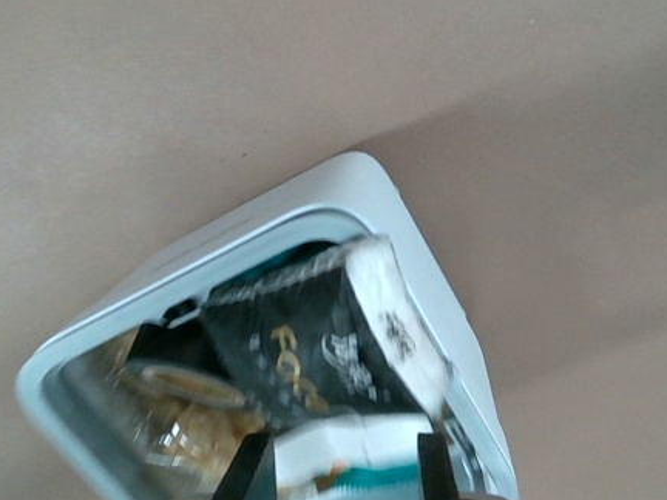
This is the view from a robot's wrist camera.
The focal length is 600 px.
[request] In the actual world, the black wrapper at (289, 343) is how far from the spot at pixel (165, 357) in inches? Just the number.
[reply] 2.4
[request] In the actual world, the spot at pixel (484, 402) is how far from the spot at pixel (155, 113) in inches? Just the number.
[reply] 8.4
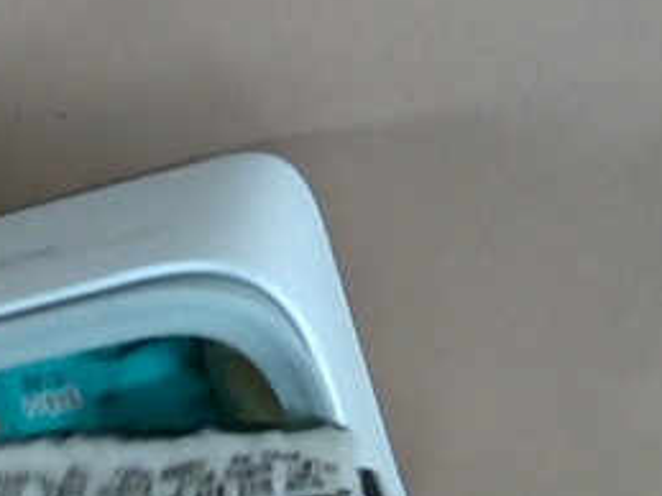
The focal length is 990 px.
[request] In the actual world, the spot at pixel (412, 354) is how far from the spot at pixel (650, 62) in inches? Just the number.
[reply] 3.9
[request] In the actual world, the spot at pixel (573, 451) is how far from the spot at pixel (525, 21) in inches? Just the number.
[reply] 4.8
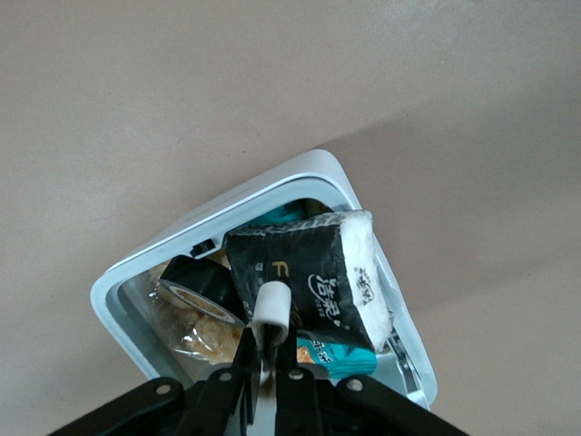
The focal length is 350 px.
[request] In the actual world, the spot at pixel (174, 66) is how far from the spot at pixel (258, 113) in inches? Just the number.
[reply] 2.8
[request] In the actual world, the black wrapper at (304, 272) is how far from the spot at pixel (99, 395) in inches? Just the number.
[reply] 14.7
